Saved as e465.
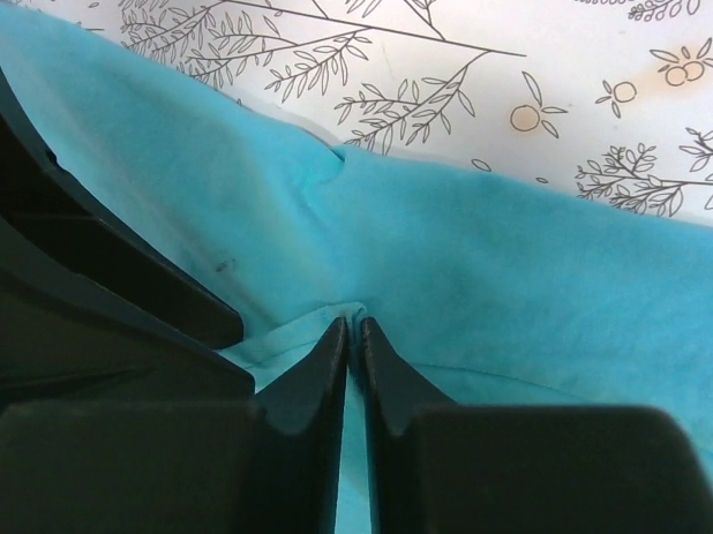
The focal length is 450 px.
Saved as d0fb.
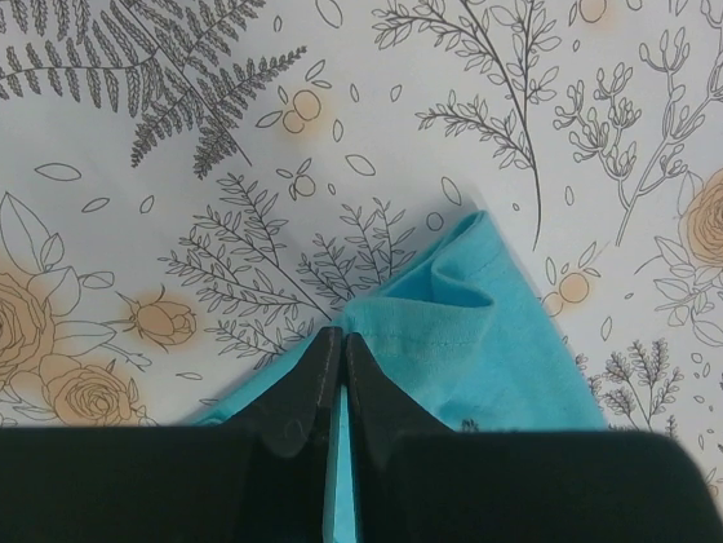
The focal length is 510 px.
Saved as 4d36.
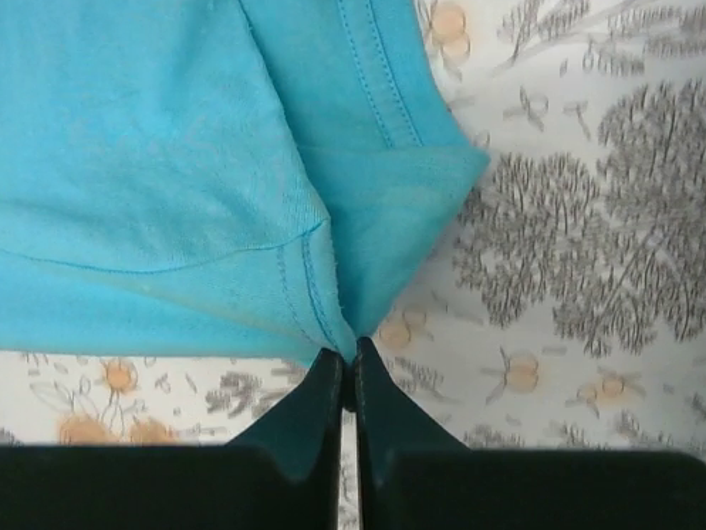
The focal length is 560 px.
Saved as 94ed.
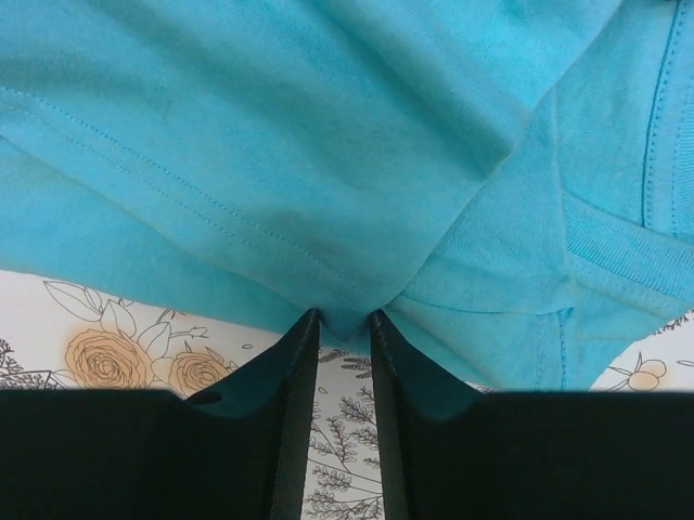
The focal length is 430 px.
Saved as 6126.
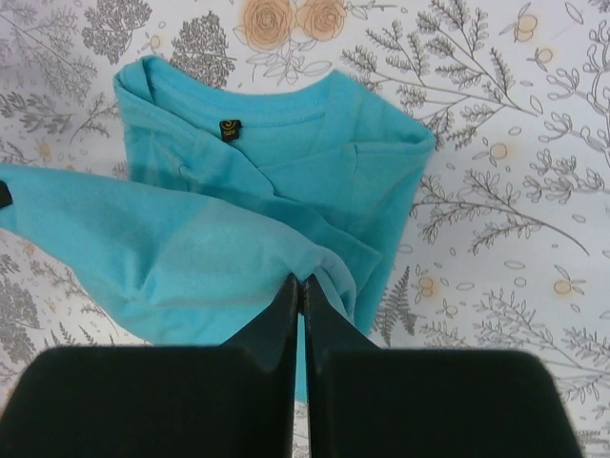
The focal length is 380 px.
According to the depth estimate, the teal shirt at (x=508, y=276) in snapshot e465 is 14.2 centimetres from the camera.
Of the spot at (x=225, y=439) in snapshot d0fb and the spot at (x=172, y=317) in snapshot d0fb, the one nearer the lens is the spot at (x=225, y=439) in snapshot d0fb.
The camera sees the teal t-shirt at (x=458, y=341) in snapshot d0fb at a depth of 17.5 centimetres.
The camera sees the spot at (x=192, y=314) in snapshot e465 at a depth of 15.7 centimetres.
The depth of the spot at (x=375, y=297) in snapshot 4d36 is 17.3 centimetres.
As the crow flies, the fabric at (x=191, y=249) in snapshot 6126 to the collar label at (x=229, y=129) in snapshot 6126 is 12.7 centimetres.
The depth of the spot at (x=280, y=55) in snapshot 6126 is 25.8 centimetres.
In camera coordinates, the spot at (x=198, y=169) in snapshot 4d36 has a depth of 20.3 centimetres.
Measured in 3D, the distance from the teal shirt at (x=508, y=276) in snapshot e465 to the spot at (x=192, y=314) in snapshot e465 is 10.6 centimetres.
